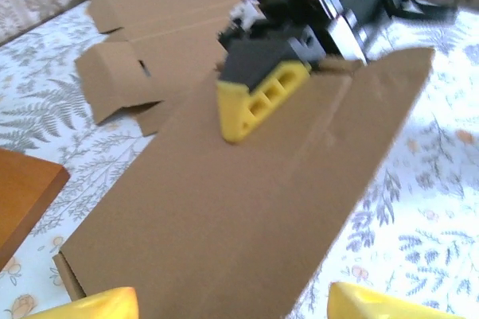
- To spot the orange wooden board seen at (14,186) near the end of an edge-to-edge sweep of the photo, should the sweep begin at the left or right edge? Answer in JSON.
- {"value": "right"}
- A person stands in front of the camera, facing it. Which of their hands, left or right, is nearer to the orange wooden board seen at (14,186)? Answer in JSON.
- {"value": "right"}
